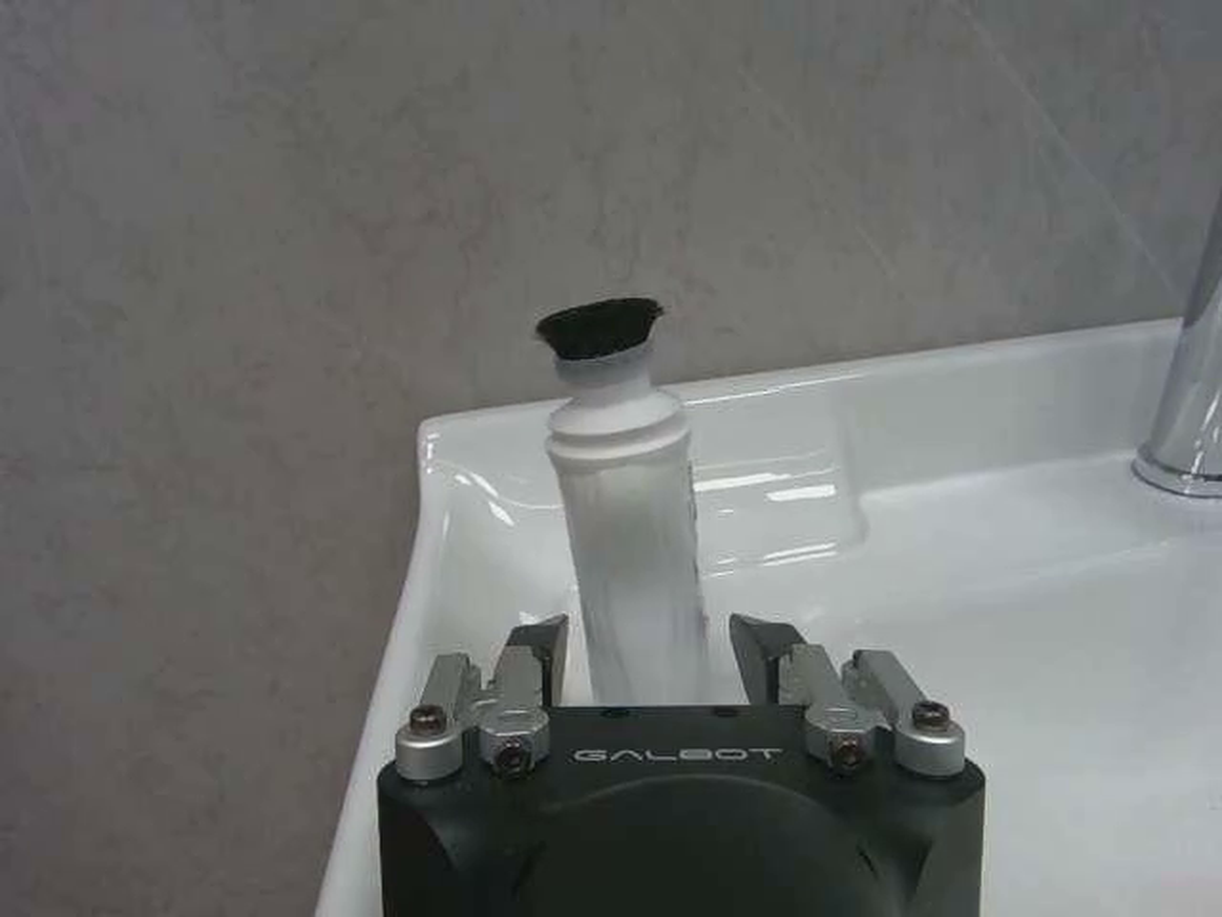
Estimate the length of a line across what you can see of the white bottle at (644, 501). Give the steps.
Physical size: about 3.5 cm
Opposite edges: (565, 508), (694, 497)
Size in pixels = sqrt((694 - 565)^2 + (508 - 497)^2) = 129 px
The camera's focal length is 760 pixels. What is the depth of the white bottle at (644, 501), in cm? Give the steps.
Distance from the camera = focal length * physical size / size in pixels = 760 * 3.5 / 129 = 20.6 cm
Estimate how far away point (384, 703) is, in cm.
22.1
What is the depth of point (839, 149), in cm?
37.3
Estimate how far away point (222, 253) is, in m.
0.352
